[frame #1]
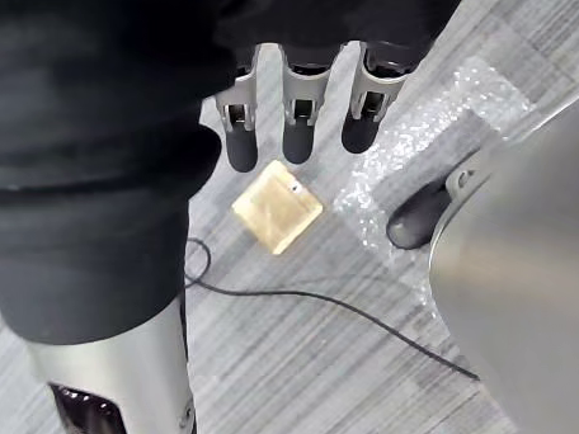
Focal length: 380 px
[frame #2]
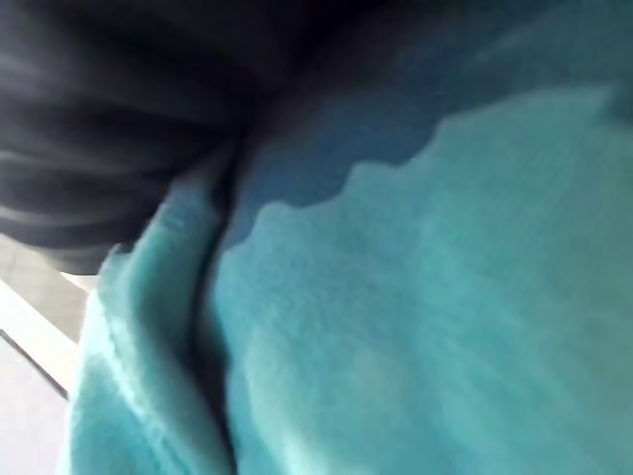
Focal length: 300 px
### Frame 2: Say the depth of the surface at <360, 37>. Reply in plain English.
It's roughly 80mm from the lens.

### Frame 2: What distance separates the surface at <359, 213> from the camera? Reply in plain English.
That's 73mm.

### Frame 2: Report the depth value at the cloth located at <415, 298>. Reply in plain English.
That's 68mm.

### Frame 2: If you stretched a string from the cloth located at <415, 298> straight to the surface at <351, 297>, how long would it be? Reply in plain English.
Looks like 14mm.

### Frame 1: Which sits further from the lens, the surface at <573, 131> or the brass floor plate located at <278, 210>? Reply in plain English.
It would be the brass floor plate located at <278, 210>.

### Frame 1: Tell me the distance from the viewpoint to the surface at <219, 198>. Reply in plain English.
Approximately 633mm.

